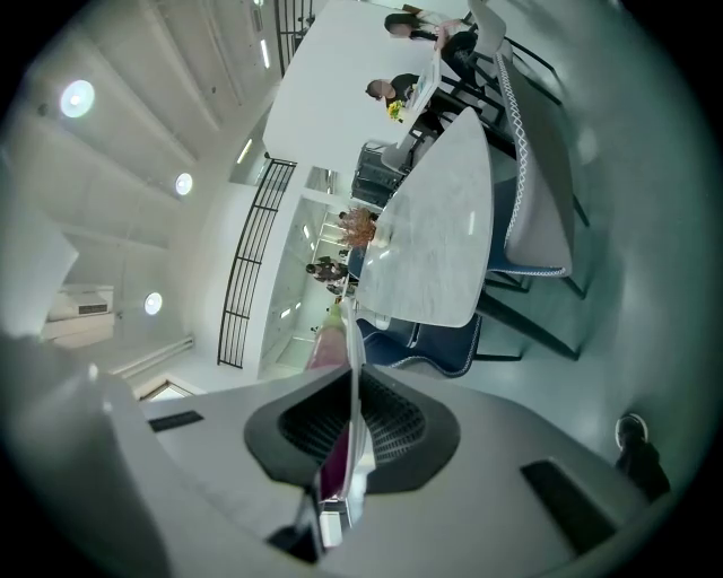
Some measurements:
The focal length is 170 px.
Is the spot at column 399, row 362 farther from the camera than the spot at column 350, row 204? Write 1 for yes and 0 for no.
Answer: 0
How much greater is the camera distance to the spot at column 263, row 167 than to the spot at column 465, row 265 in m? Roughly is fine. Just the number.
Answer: 4.7
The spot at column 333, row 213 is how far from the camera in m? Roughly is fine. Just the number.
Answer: 8.2
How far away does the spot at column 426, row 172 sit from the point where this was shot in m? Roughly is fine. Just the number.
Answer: 0.5
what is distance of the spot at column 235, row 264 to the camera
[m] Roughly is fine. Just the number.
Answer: 4.1
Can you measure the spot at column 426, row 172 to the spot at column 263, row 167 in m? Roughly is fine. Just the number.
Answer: 7.0
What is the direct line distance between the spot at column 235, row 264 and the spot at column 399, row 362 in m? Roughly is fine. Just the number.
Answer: 5.2
